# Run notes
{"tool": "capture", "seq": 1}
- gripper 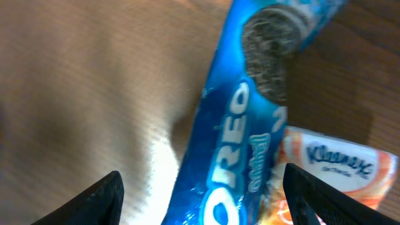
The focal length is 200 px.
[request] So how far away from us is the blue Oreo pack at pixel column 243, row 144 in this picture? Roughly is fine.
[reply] 101 millimetres
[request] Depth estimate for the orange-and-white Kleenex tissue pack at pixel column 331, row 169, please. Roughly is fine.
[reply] 100 millimetres
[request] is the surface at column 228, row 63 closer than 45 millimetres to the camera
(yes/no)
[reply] No
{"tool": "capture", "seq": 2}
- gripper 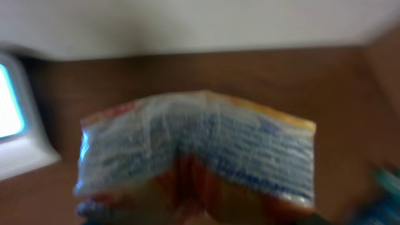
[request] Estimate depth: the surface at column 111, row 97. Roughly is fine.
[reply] 306 millimetres
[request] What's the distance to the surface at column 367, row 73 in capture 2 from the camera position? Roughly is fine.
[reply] 541 millimetres
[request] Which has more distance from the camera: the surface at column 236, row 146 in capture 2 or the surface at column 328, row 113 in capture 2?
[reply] The surface at column 328, row 113 in capture 2
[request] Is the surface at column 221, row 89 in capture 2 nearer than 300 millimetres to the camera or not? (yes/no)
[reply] No
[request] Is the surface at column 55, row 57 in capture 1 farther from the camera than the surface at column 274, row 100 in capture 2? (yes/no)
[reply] No
